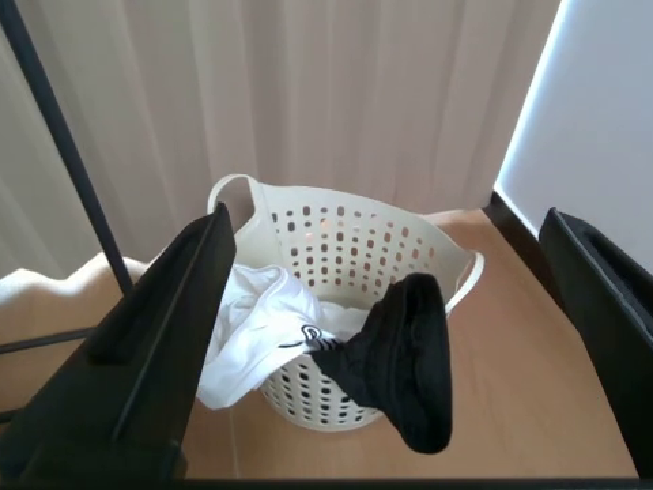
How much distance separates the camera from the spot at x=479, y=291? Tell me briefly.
Roughly 115.2 cm.
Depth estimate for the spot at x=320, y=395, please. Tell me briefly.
Depth: 68.6 cm.
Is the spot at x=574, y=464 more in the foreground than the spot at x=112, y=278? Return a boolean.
true
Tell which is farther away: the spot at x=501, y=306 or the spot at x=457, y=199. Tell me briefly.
Farther: the spot at x=457, y=199
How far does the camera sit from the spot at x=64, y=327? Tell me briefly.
103.4 cm.
